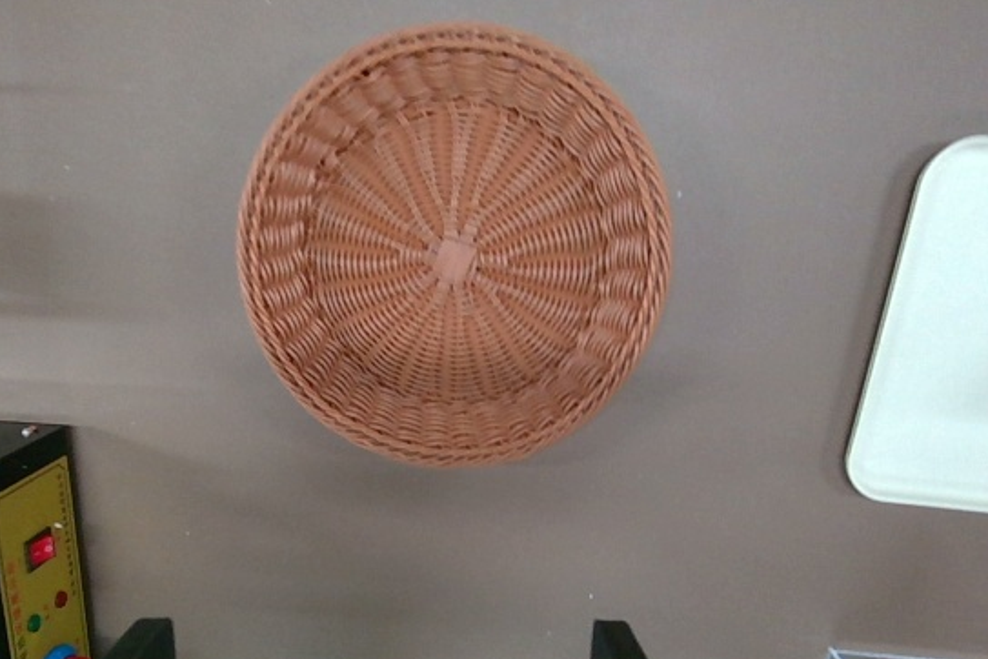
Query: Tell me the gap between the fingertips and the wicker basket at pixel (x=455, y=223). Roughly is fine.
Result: About 15 in.
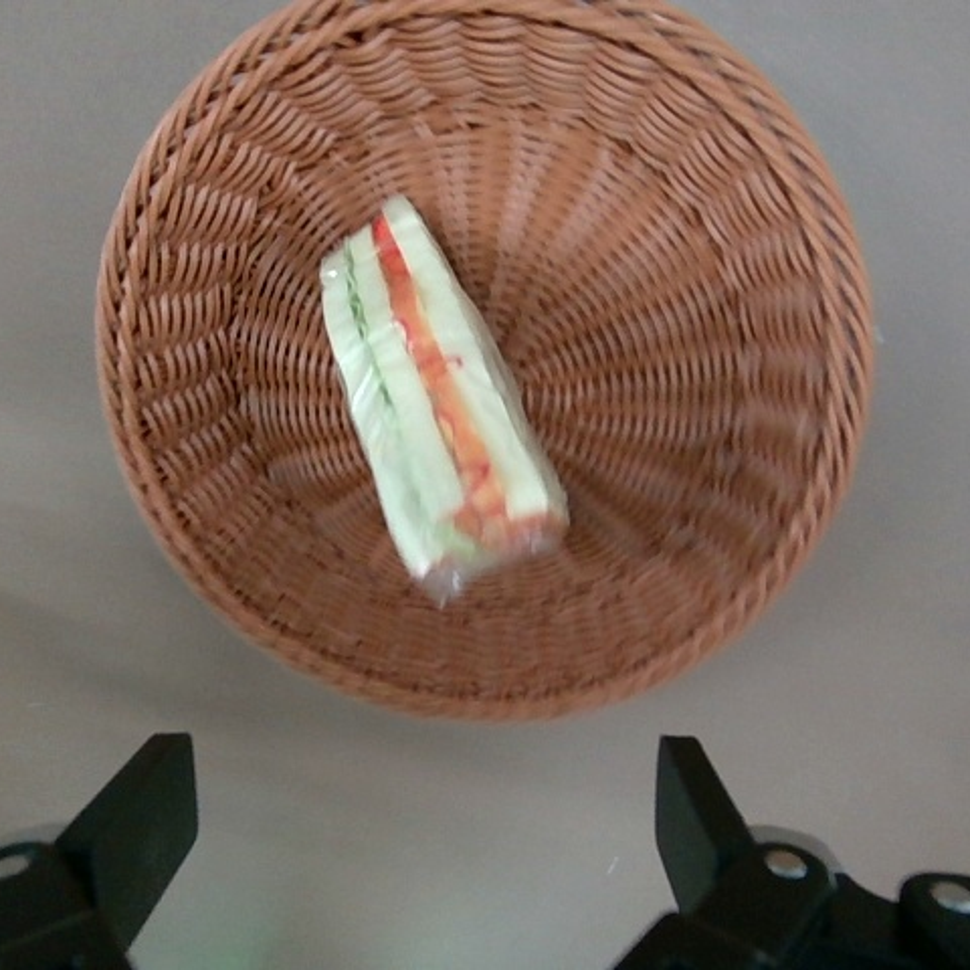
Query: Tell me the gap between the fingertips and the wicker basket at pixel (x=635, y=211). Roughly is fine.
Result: About 9 in.
